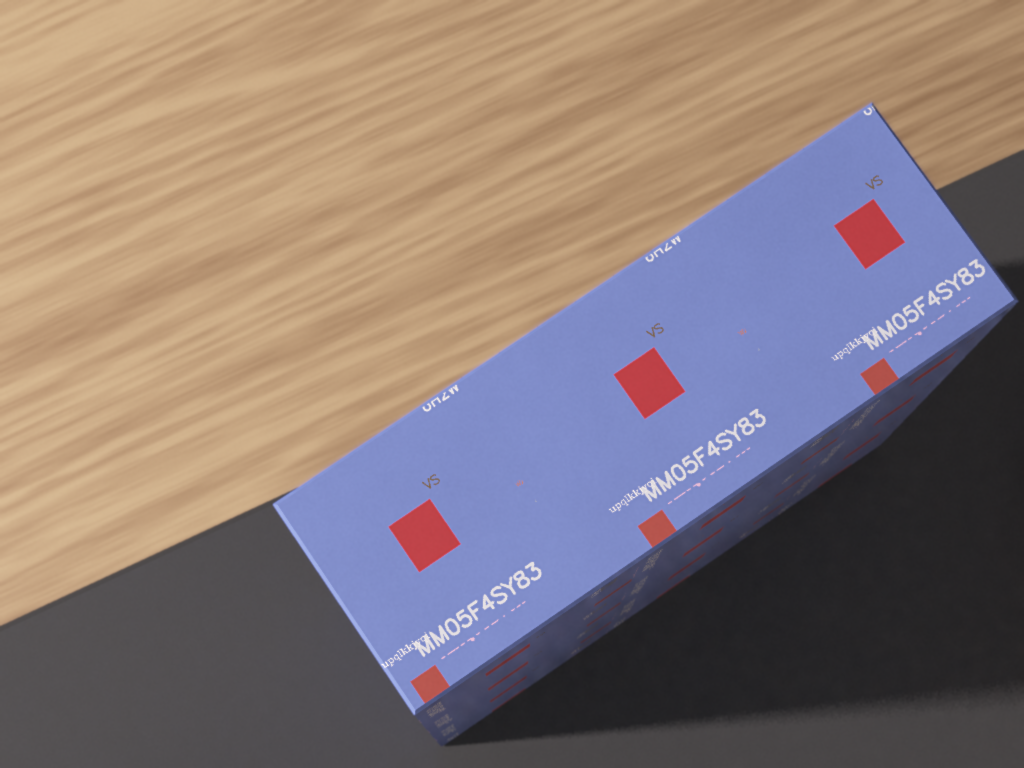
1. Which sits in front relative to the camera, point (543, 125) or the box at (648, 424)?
box at (648, 424)
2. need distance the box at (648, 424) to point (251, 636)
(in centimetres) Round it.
23
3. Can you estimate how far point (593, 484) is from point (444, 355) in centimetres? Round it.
108
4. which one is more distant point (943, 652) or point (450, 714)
point (943, 652)
